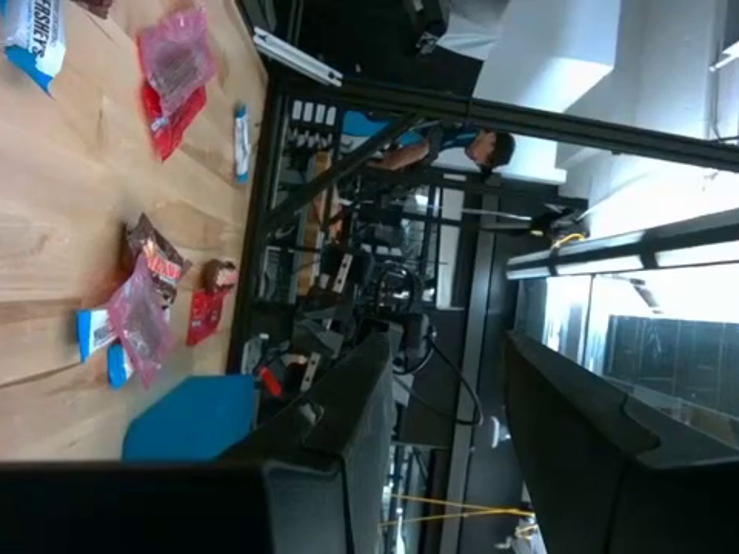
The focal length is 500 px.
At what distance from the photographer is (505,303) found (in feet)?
12.121

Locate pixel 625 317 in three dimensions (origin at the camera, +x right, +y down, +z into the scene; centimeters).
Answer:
(142.4, 22.7, 266.6)

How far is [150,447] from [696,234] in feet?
6.703

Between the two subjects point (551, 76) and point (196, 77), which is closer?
point (196, 77)

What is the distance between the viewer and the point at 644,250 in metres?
2.164

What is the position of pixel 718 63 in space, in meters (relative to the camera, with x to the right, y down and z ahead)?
(1.661, -1.017, 2.228)

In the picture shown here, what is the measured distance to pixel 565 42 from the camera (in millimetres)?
2370

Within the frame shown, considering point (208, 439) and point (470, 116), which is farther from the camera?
point (470, 116)

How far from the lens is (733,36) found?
2.023 metres

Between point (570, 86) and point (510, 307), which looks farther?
point (510, 307)

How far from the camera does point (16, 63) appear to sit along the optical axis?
0.245 meters

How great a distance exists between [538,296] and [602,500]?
3.790 metres

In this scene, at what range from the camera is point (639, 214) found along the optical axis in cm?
287.6

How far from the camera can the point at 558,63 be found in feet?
7.907

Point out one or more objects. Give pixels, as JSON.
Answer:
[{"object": "person", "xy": [438, 146]}]

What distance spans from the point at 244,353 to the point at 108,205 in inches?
17.35

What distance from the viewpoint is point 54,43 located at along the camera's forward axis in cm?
25.6

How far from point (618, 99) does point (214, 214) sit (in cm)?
290.0
